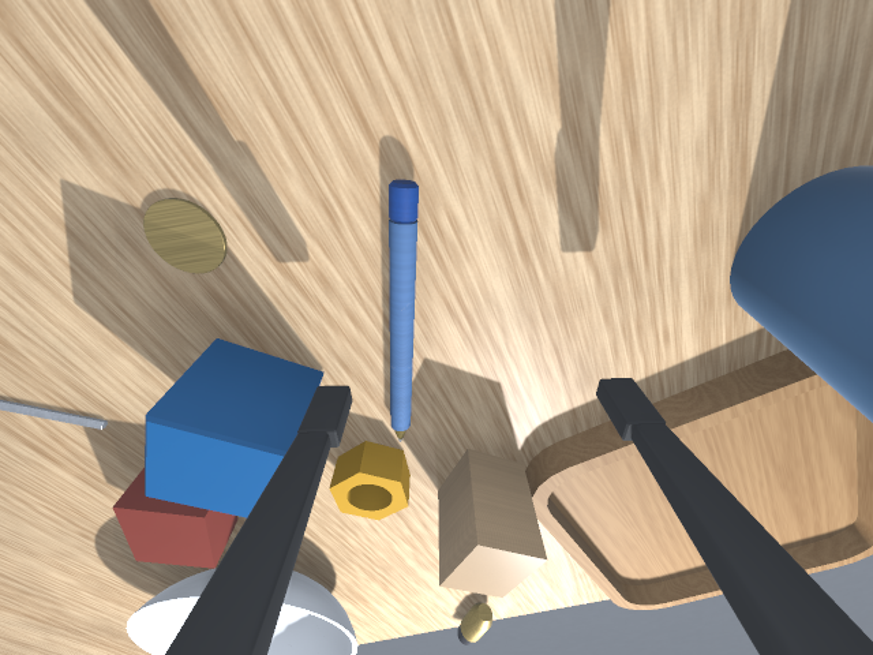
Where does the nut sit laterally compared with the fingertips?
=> Estimate: 40 mm left.
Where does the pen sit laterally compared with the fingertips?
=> Estimate: 23 mm left.
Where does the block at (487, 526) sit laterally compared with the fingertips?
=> Estimate: 8 mm right.
